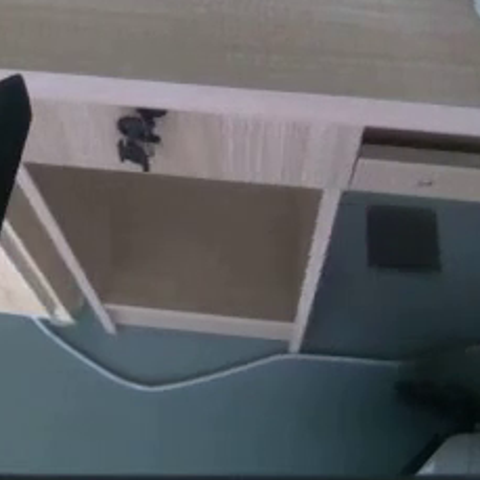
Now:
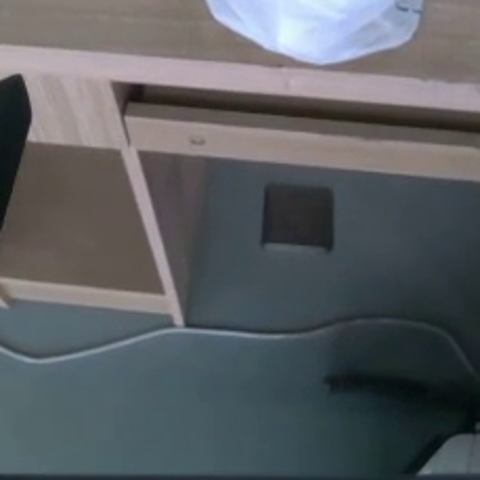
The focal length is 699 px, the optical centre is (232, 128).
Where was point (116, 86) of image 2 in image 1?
[367, 131]
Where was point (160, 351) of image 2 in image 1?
[270, 377]
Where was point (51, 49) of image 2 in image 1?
[333, 96]
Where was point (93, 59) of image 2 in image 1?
[375, 107]
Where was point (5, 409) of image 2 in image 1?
[121, 440]
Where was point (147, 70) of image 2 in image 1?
[428, 117]
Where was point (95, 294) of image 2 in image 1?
[213, 322]
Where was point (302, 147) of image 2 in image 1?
out of view
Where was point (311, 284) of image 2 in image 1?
[423, 308]
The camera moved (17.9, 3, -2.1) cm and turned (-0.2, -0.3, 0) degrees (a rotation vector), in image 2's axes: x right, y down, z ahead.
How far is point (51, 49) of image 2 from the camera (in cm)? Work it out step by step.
In image 1: (333, 96)
Lens distortion: small
Corrected for the turn = (333, 96) rotated by (0.2, 0.3, 0) degrees = (337, 94)
Shift in x = 337 - 51 = 286 px
Pixels from centre = 337 - 232 = 105 px
Depth = (focal length × move right - pixels from centre × move ahead) / shift = (699 × 17.9 - 105 × (-2.1)) / 286 = (12512.1 - (-220.5)) / 286 = 12732.6 / 286 = 44.5 cm
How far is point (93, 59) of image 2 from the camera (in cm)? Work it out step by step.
In image 1: (375, 107)
Lens distortion: small
Corrected for the turn = (375, 107) rotated by (0.2, 0.3, 0) degrees = (379, 105)
Shift in x = 379 - 93 = 286 px
Pixels from centre = 379 - 232 = 147 px
Depth = (focal length × move right - pixels from centre × move ahead) / shift = (699 × 17.9 - 147 × (-2.1)) / 286 = (12512.1 - (-308.7)) / 286 = 12820.8 / 286 = 44.8 cm
